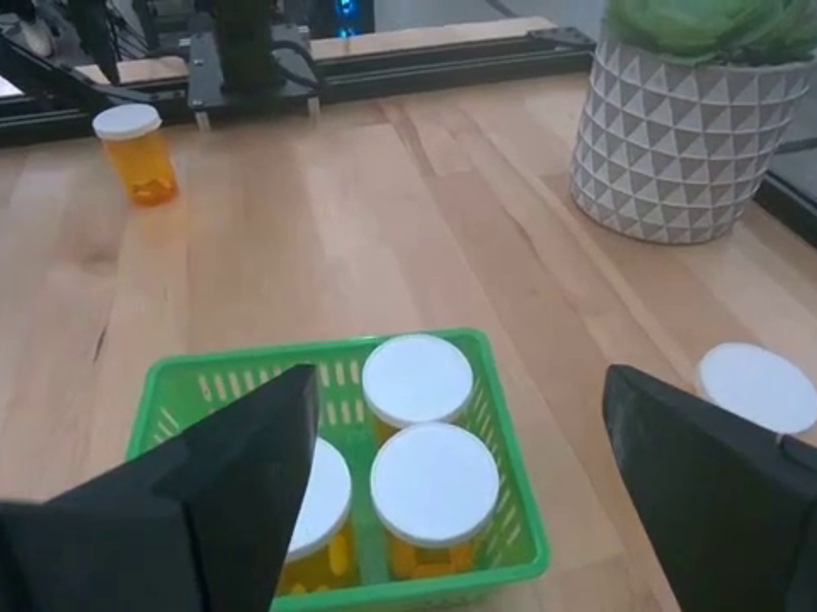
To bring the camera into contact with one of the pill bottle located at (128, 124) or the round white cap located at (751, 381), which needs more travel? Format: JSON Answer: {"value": "the pill bottle"}
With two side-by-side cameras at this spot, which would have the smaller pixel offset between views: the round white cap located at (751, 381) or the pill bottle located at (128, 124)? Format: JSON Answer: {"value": "the pill bottle"}
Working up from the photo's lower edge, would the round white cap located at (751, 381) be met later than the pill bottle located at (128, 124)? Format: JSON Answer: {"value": "no"}
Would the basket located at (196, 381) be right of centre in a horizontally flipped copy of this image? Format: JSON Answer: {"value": "yes"}
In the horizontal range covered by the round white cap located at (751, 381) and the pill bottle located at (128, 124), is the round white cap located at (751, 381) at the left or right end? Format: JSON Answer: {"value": "right"}
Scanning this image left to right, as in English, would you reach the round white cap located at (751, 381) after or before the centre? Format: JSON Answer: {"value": "after"}
